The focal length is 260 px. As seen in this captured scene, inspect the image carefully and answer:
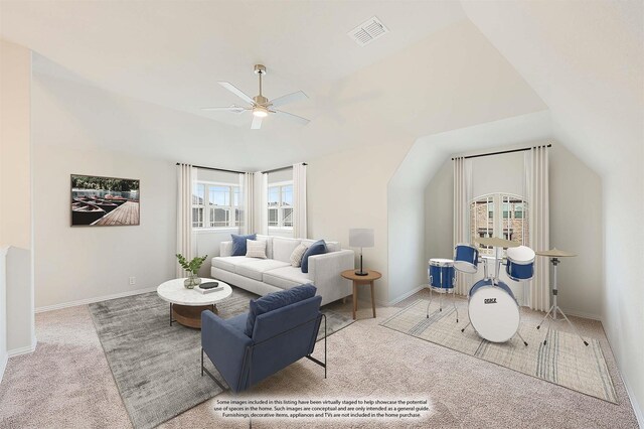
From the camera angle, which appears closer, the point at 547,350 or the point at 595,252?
the point at 547,350

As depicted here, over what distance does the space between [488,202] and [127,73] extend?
225 inches

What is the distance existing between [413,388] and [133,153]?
5.75m

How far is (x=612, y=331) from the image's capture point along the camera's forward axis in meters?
2.88

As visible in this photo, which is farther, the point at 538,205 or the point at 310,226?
the point at 310,226

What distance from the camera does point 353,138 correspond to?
14.6ft

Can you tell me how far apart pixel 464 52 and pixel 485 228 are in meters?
3.13

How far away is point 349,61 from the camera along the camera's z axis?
9.56 ft

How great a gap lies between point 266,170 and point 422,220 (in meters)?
3.91

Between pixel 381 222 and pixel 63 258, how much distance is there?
5.30 m

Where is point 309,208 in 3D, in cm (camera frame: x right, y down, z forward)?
(-27, -12, 560)

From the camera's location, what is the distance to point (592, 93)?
1.75 metres

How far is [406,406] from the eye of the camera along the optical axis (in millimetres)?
2096

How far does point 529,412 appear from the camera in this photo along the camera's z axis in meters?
2.01

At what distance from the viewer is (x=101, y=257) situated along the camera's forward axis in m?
4.59

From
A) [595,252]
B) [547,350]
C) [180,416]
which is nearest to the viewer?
[180,416]

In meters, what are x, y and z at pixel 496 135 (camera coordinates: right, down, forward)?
(2.56, -1.16, 3.79)

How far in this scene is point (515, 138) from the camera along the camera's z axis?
3887mm

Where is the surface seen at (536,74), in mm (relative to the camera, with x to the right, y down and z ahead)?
(1842, -1203, 2215)

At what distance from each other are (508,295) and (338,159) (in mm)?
3375

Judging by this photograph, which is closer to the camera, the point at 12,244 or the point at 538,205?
the point at 12,244

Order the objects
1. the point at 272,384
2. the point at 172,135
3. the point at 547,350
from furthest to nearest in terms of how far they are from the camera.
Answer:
the point at 172,135 > the point at 547,350 > the point at 272,384

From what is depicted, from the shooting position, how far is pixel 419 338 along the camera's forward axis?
3188 mm
